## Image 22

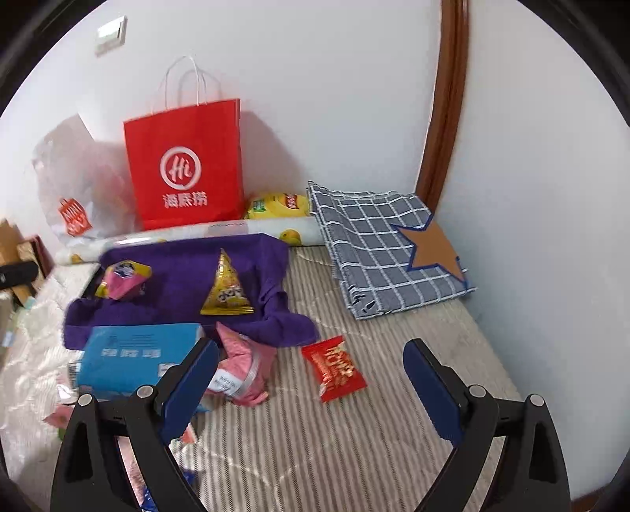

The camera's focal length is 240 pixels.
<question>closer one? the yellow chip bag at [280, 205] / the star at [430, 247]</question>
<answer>The star</answer>
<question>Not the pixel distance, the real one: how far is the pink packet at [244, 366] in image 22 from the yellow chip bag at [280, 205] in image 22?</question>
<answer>37.3 centimeters</answer>
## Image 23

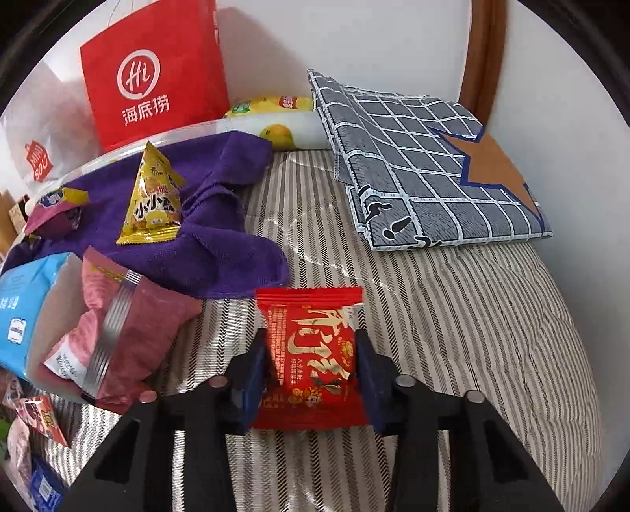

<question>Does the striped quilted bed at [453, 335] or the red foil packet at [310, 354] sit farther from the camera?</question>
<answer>The striped quilted bed</answer>
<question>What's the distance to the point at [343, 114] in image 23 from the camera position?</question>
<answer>19.8 centimeters</answer>
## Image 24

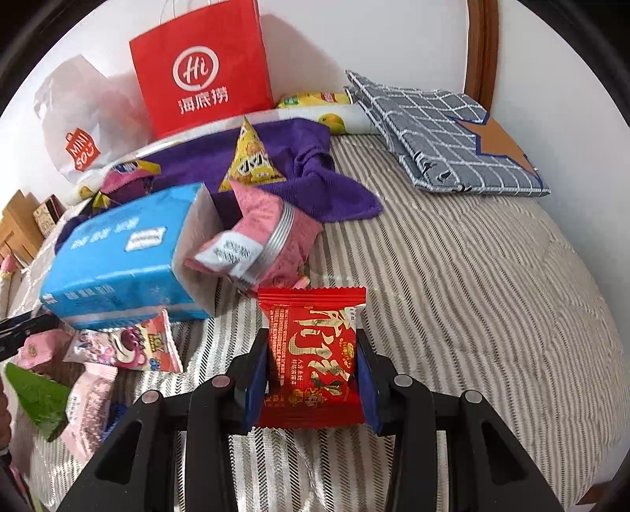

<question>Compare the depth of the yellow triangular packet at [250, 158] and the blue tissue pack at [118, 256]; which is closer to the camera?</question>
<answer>The blue tissue pack</answer>
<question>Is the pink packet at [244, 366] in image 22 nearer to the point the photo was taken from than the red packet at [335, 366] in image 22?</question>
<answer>Yes</answer>
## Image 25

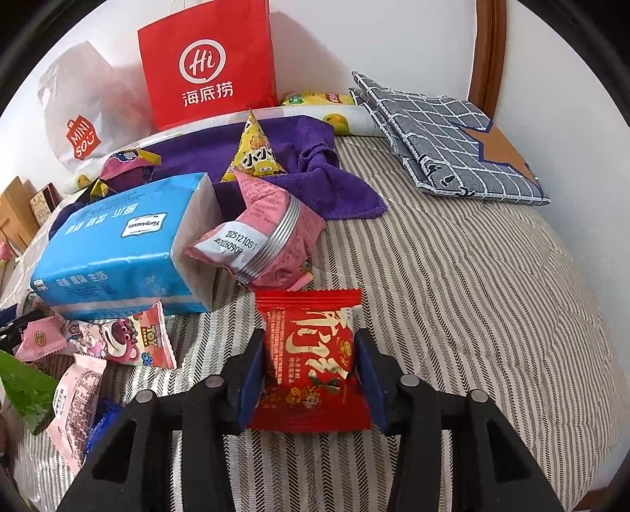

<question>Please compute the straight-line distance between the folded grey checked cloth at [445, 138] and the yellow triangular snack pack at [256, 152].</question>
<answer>26.2 centimeters</answer>
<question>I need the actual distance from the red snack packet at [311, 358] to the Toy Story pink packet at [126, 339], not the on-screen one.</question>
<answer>10.6 centimeters</answer>
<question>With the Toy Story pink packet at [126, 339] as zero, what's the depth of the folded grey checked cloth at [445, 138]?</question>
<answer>16.2 centimeters</answer>
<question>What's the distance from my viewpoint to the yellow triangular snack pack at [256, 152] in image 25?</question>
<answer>20.8 centimeters</answer>
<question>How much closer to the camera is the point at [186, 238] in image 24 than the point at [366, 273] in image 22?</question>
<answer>23.9 centimeters</answer>
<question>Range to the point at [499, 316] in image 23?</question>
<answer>13.5 centimeters</answer>
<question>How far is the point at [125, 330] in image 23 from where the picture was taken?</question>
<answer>8.3 centimeters</answer>
